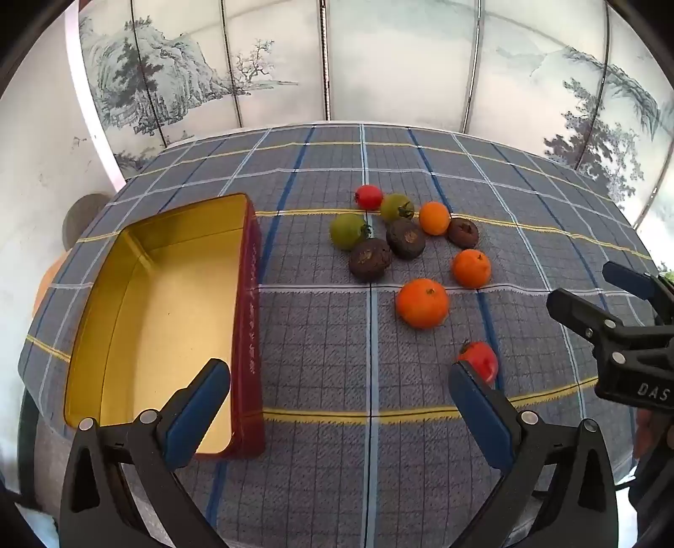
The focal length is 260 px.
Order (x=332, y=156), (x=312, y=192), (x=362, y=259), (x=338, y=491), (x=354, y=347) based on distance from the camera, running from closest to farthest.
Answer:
(x=338, y=491), (x=354, y=347), (x=362, y=259), (x=312, y=192), (x=332, y=156)

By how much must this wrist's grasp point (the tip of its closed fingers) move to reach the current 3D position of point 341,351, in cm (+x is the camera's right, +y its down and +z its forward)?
(0.3, 1.5, 5.9)

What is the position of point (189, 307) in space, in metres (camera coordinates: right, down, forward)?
(-0.140, 0.021, 0.216)

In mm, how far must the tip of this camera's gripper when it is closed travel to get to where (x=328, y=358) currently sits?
60

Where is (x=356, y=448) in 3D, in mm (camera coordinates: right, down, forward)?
(12, 107, 146)

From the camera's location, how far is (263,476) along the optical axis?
132 mm

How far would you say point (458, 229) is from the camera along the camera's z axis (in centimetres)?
24.4

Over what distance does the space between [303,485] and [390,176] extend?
36.7 centimetres

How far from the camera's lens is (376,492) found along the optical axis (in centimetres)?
12.6

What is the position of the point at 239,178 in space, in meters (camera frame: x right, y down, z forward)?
(-0.152, -0.165, 0.355)

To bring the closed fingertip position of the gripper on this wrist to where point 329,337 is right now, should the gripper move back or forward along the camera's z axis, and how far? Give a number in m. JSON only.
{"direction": "forward", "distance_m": 0.067}

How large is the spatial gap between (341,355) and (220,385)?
0.11 metres

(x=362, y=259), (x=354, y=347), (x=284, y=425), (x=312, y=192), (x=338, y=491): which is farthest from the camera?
(x=312, y=192)

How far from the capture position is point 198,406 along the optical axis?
0.239 ft

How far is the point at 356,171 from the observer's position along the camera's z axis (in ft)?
1.15

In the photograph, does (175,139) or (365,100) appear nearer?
(365,100)

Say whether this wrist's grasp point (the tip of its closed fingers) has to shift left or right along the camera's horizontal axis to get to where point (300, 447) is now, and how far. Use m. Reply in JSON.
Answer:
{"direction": "left", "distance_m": 0.024}

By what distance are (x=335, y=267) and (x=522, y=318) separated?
18.6 centimetres

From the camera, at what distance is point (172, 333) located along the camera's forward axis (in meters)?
0.20

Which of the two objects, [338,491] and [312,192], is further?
[312,192]

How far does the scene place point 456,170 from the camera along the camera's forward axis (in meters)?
0.36

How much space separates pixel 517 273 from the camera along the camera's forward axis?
0.750ft

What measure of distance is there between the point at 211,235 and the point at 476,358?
29.1cm

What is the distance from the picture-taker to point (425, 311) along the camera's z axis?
0.18 metres

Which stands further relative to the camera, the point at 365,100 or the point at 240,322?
the point at 365,100

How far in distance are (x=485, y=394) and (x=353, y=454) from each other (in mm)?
109

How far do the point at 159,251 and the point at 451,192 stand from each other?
0.39m
